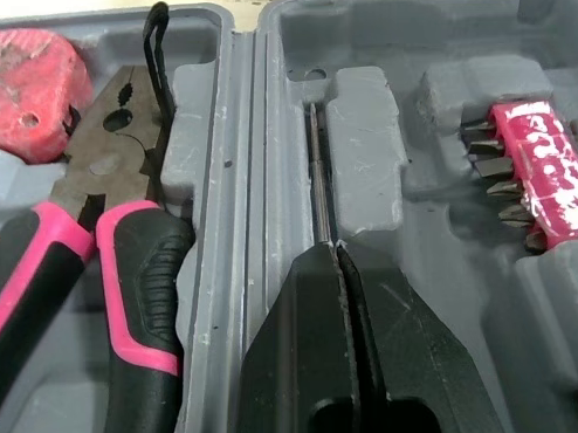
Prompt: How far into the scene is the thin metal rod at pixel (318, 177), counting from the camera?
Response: 12.1 cm.

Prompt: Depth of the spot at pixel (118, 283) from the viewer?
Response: 9.9 cm.

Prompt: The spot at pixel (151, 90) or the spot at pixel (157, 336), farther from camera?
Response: The spot at pixel (151, 90).

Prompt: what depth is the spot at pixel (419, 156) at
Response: 13.0 cm.

